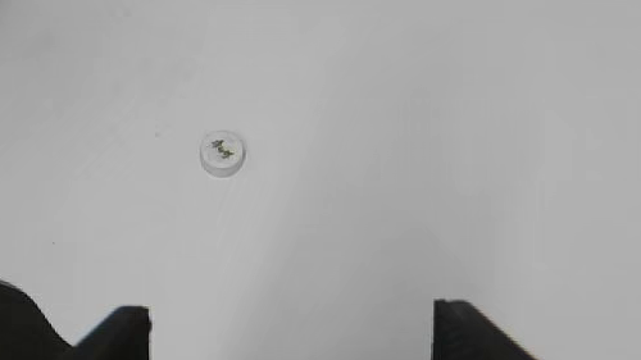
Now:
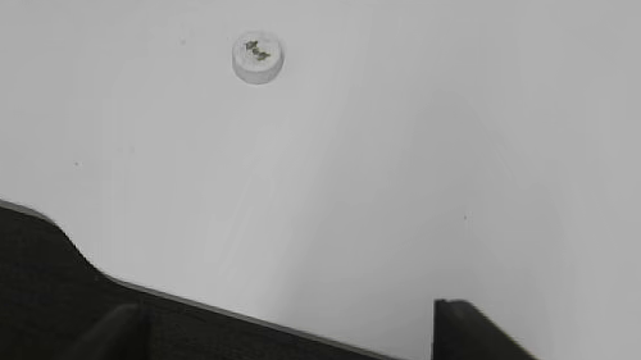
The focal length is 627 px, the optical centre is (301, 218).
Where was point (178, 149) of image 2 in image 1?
[146, 234]
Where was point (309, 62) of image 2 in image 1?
[268, 160]
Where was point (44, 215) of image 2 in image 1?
[19, 290]
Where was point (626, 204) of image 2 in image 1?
[531, 305]
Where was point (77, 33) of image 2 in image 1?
[61, 121]
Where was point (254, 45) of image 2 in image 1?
[220, 144]
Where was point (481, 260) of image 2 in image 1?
[405, 350]
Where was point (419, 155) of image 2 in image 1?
[359, 251]
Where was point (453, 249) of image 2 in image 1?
[382, 338]
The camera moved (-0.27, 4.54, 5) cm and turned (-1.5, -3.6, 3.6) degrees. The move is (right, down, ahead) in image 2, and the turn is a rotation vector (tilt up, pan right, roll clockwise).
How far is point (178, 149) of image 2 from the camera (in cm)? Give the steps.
Same point in image 1: (146, 234)
Lens distortion: small
Corrected for the turn = (146, 234) rotated by (1.5, 3.6, -3.6) degrees = (188, 226)
Shift in y = 226 - 149 = 77 px
Pixels from centre = 226 - 218 = 8 px
Depth = (focal length * move down - pixels from centre * move ahead) / shift = (627 * 4.54 - 8 * 5) / 77 = (2846.58 - 40) / 77 = 2806.58 / 77 = 36.4 cm
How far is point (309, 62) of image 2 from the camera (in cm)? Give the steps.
Same point in image 1: (268, 160)
Lens distortion: small
Corrected for the turn = (268, 160) rotated by (1.5, 3.6, -3.6) degrees = (303, 144)
Shift in y = 144 - 62 = 82 px
Pixels from centre = 144 - 218 = -74 px
Depth = (focal length * move down - pixels from centre * move ahead) / shift = (627 * 4.54 - (-74) * 5) / 82 = (2846.58 - (-370)) / 82 = 3216.58 / 82 = 39.2 cm
